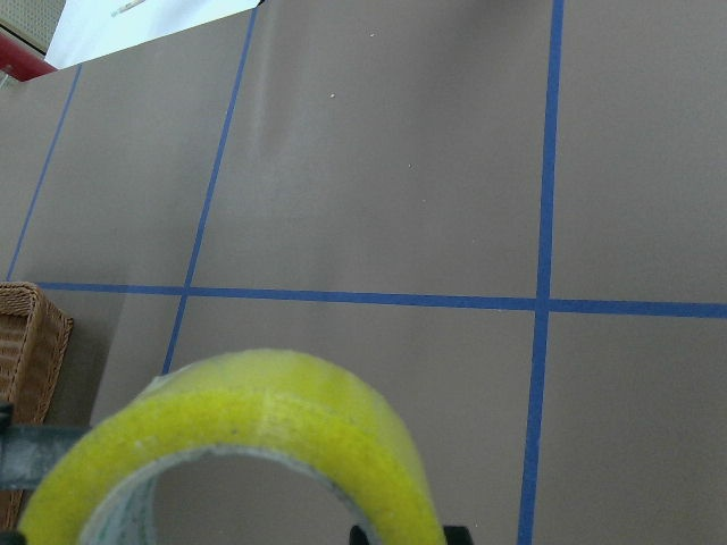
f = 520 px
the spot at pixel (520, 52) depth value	485 mm
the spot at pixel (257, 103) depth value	647 mm
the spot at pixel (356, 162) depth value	541 mm
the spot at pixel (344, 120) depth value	567 mm
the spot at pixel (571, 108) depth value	445 mm
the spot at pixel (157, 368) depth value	591 mm
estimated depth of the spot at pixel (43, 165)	867 mm
